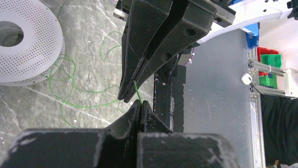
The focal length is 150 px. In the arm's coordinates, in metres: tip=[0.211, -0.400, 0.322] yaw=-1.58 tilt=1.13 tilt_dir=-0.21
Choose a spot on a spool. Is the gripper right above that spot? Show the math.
Spool: pixel (31, 45)
Spot straight below the gripper: (102, 110)
Offset right in the picture ≈ -0.165 m
Offset up in the picture ≈ 0.129 m
Picture right, in the arm's axes = (cos(yaw), sin(yaw)) = (cos(-1.58), sin(-1.58)) = (-0.009, -1.000)
Picture up, in the arm's axes = (-sin(yaw), cos(yaw)) = (1.000, -0.009)
Move = offset right × picture right + offset up × picture up = -0.165 × (-0.009, -1.000) + 0.129 × (1.000, -0.009) = (0.130, 0.164) m
Target = tip + move = (0.211, -0.400) + (0.130, 0.164) = (0.341, -0.236) m
Length of the move = √(0.130² + 0.164²) = 0.209 m
Lined up (within 0.02 m)? 0.209 ≥ 0.02, so no
